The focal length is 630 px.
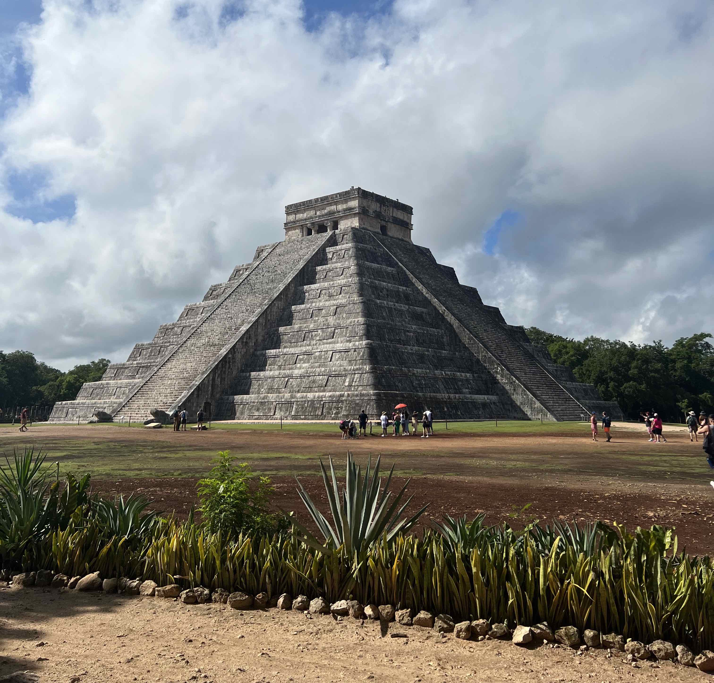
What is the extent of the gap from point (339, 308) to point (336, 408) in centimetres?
735

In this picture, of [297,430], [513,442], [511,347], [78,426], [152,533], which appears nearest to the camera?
[152,533]

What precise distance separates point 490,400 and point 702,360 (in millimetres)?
35377

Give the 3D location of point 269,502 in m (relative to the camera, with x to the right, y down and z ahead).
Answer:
(-1.10, 2.03, 7.95)

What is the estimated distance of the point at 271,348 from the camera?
116 feet

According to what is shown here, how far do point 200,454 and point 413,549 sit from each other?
37.9 ft

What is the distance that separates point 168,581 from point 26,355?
64541mm

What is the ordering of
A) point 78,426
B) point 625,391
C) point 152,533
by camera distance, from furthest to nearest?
point 625,391 > point 78,426 > point 152,533

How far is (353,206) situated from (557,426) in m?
22.6

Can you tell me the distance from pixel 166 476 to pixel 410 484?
415 cm

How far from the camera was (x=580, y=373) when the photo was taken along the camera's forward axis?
5431 cm

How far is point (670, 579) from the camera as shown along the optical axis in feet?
13.1

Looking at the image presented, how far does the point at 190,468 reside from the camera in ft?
39.2

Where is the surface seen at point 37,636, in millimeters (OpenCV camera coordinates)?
(-2110, 1949, 4188)

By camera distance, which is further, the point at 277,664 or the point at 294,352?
the point at 294,352

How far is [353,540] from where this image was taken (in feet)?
16.1

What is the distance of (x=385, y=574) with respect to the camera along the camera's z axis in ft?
14.9

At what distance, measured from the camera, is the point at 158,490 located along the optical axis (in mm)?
9031

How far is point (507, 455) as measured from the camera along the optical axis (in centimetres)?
1545

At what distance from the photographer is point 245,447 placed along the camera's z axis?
17.3 m

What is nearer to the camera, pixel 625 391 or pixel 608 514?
pixel 608 514

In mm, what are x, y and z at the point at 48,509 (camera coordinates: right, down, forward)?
(-2903, 1586, 5969)

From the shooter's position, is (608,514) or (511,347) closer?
(608,514)
